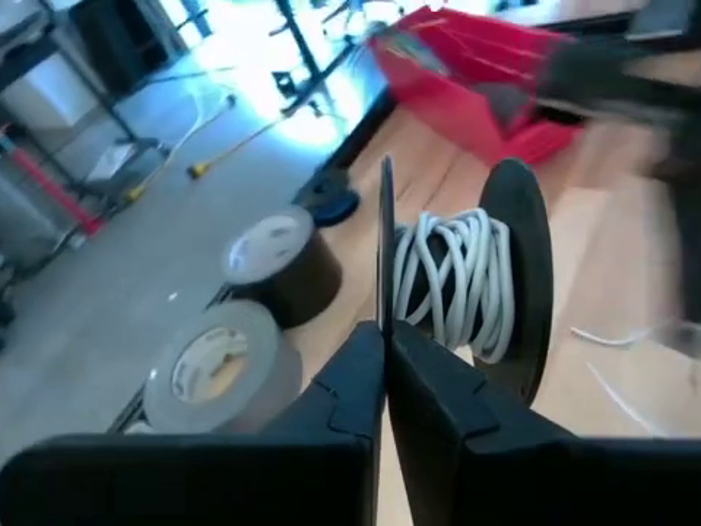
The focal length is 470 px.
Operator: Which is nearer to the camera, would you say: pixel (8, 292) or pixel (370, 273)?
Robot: pixel (370, 273)
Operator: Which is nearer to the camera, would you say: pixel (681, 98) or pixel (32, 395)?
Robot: pixel (681, 98)
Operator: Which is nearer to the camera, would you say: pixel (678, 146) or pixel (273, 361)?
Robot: pixel (678, 146)
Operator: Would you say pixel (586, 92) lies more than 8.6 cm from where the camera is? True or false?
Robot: true
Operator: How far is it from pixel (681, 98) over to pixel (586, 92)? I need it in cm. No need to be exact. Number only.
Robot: 3
